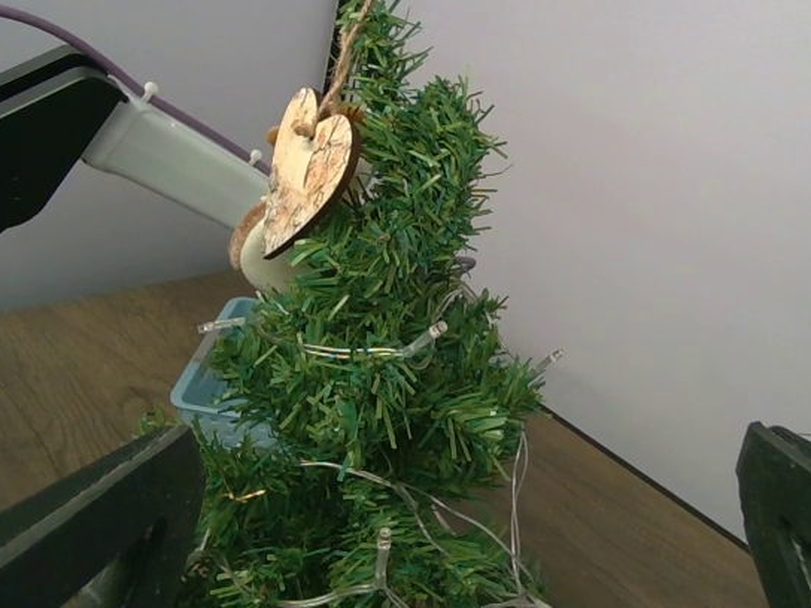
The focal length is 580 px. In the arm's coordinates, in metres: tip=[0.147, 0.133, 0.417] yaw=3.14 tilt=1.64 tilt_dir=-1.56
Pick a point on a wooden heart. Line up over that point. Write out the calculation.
Wooden heart: at (310, 172)
Going straight down, the gripper lands: below the image
Error right in the image ≈ -0.068 m
Error up in the image ≈ 0.169 m
Image right, in the arm's axes = (cos(yaw), sin(yaw)) = (cos(3.14), sin(3.14)) = (-1.000, 0.002)
Image up, in the arm's axes = (-sin(yaw), cos(yaw)) = (-0.002, -1.000)
Move = error right · image right + error up · image up = -0.068 · (-1.000, 0.002) + 0.169 · (-0.002, -1.000) = (0.068, -0.169) m
New position = tip + move = (0.147, 0.133) + (0.068, -0.169) = (0.215, -0.036) m
Length of the move = √(0.068² + (-0.169)²) = 0.182 m
Lined up already (within 0.02 m)? 0.182 ≥ 0.02, so no
